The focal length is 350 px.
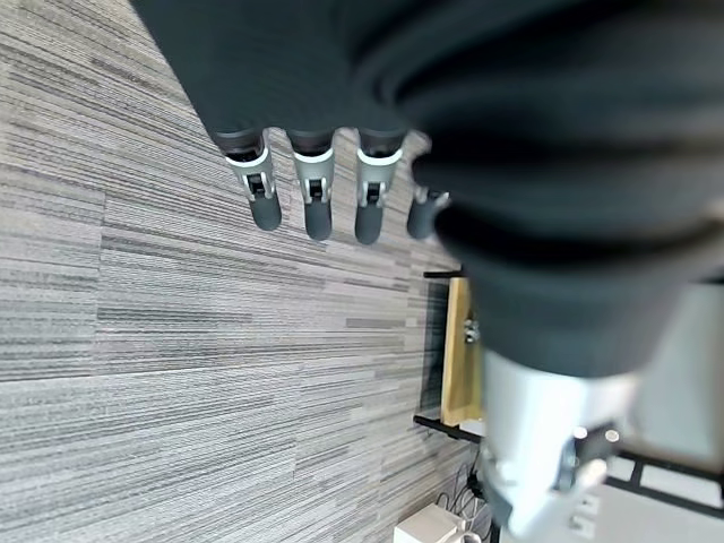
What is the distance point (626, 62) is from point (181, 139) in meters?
0.68

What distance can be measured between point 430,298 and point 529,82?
1210 millimetres

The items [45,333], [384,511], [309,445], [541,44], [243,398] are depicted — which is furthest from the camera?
[384,511]

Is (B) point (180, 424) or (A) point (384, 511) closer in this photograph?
(B) point (180, 424)

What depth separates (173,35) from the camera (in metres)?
0.06

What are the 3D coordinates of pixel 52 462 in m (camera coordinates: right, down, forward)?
(-0.447, 0.238, 0.486)

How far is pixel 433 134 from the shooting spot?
62 mm

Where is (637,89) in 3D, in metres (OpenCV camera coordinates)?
(0.031, -0.023, 0.040)

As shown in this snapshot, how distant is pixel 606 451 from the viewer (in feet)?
0.24

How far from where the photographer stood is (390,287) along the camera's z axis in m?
1.06

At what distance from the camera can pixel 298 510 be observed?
2.767 feet

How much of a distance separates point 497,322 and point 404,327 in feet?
3.49

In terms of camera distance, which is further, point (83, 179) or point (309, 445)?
point (309, 445)

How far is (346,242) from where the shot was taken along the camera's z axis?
35.51 inches

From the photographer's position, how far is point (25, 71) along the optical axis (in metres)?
0.43

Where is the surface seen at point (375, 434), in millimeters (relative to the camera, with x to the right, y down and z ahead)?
(14, 424, 1045)

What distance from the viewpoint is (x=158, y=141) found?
558 mm

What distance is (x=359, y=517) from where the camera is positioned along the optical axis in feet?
3.31

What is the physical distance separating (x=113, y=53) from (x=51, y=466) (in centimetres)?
59.6

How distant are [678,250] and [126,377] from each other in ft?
2.21

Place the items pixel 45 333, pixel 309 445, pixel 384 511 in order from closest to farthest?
pixel 45 333 < pixel 309 445 < pixel 384 511

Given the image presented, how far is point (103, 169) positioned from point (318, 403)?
2.090ft
